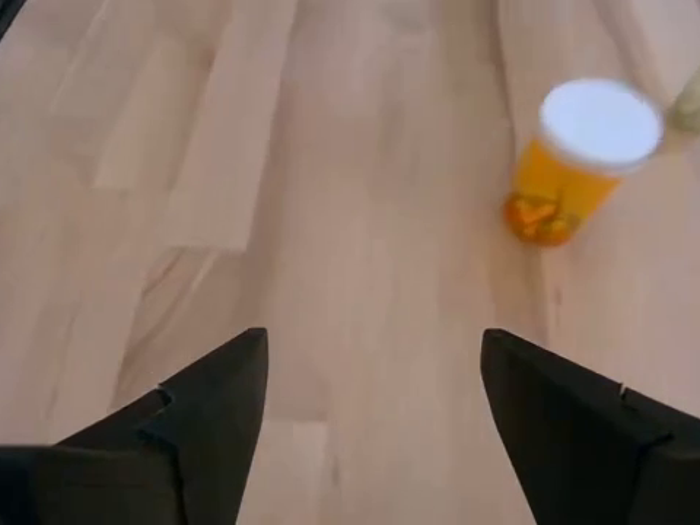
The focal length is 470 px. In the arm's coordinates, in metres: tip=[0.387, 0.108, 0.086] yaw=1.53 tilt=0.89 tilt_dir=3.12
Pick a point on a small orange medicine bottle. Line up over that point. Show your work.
Small orange medicine bottle: pixel (600, 131)
Going straight down, the gripper lands at: (369, 432)
Gap right in the image ≈ 0.092 m
Gap up in the image ≈ 0.099 m
Image right, in the arm's axes = (cos(yaw), sin(yaw)) = (cos(1.53), sin(1.53)) = (0.041, 0.999)
Image up, in the arm's axes = (-sin(yaw), cos(yaw)) = (-0.999, 0.041)
Move = gap right × image right + gap up × image up = 0.092 × (0.041, 0.999) + 0.099 × (-0.999, 0.041) = (-0.095, 0.096) m
New position = tip + move = (0.387, 0.108) + (-0.095, 0.096) = (0.292, 0.204) m
Distance to move = √((-0.095)² + 0.096²) = 0.135 m
Lined up before the move (within 0.02 m)? 0.135 ≥ 0.02, so no
